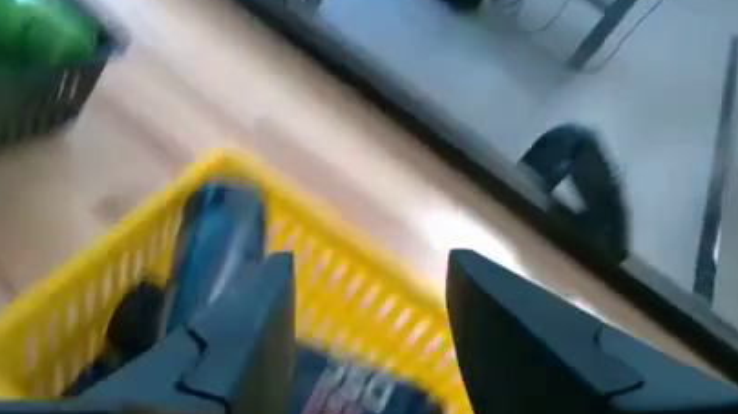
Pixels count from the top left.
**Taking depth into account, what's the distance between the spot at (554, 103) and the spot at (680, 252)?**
That's roughly 725 mm.

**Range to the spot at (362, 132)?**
Maybe 353 mm.

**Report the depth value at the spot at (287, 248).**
Maybe 218 mm.

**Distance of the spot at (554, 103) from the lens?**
About 2416 mm from the camera.

